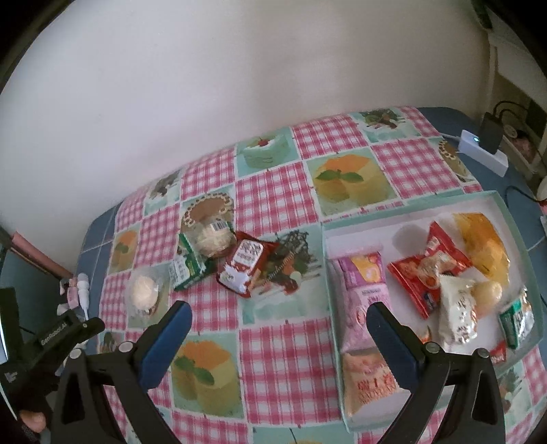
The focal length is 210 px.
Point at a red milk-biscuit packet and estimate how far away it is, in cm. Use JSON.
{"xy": [242, 270], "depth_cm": 24.9}
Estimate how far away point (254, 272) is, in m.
0.26
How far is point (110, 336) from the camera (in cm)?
29.3
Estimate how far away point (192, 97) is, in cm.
32.9
